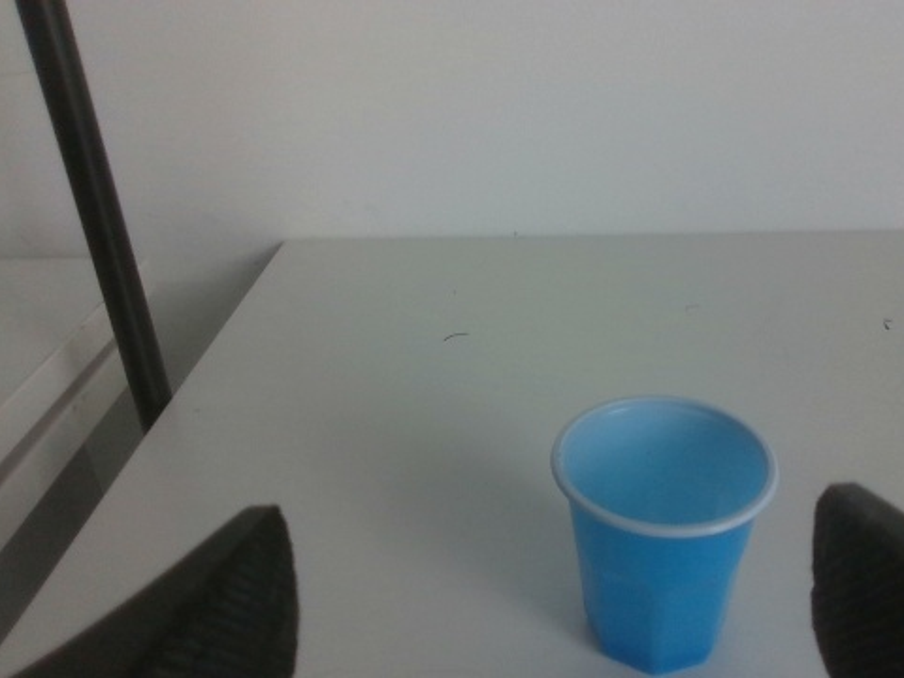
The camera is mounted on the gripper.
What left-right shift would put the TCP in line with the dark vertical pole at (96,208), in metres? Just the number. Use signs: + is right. -0.218
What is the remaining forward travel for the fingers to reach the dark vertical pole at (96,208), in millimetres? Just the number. 318
